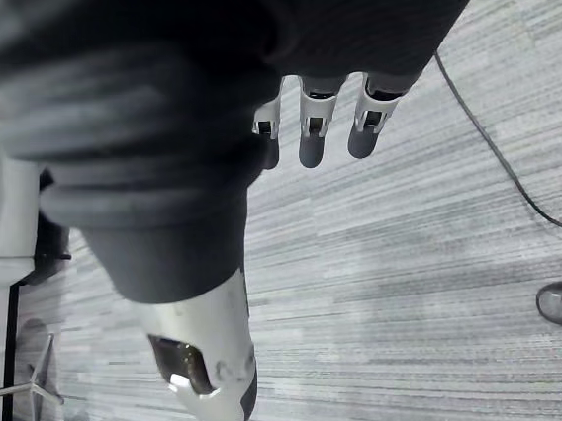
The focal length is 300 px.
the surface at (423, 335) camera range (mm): 550
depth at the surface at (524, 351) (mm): 472
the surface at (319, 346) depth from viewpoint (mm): 658
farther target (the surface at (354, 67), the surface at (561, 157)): surface at (561, 157)
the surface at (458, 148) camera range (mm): 563
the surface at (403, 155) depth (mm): 616
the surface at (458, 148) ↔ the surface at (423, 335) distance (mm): 351
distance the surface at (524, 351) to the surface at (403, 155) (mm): 389
